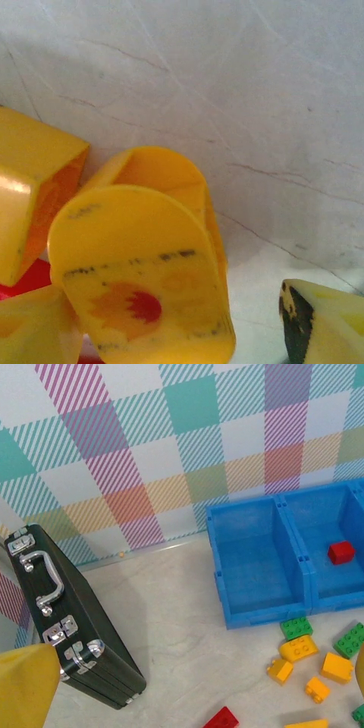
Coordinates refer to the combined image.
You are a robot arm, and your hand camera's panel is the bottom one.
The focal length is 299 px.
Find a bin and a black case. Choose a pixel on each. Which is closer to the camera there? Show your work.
Bin: at (269, 610), depth ~ 52.3 cm
Black case: at (72, 622), depth ~ 37.5 cm
Compare the depths: 37.5 < 52.3
Closer: black case
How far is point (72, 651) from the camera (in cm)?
35.4
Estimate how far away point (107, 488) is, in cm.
60.5
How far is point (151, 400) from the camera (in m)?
0.50
